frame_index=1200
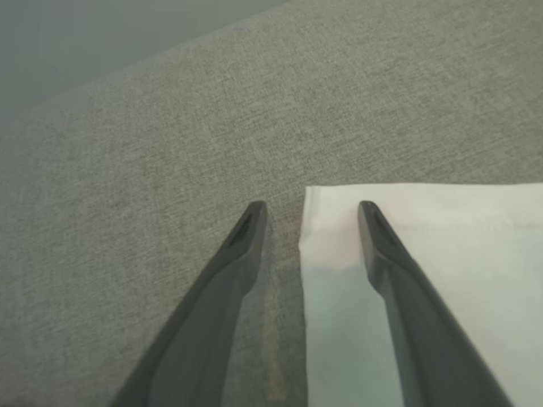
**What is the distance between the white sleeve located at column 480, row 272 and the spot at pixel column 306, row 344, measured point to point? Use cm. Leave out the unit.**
7.1

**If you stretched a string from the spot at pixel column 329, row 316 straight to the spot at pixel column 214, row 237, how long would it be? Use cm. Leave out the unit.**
5.7

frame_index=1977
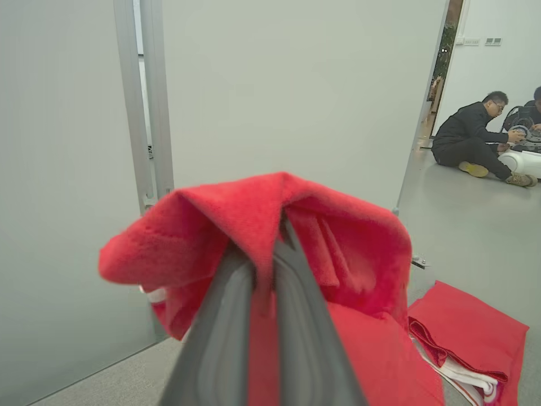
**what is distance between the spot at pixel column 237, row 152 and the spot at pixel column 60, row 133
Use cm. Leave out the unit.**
35.6

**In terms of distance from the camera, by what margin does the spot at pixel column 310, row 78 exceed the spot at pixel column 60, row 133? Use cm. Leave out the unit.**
27.5

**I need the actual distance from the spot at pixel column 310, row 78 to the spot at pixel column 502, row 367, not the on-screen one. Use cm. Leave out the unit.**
69.7

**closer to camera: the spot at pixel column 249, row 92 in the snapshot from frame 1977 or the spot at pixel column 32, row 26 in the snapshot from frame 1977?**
spot at pixel column 32, row 26 in the snapshot from frame 1977

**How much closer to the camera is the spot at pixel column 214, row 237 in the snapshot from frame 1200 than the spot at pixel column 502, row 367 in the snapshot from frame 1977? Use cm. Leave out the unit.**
31.8

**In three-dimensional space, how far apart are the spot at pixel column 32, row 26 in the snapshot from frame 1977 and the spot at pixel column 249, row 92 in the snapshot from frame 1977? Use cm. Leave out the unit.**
40.2

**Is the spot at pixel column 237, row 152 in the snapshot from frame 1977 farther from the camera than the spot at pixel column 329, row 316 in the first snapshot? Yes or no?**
yes

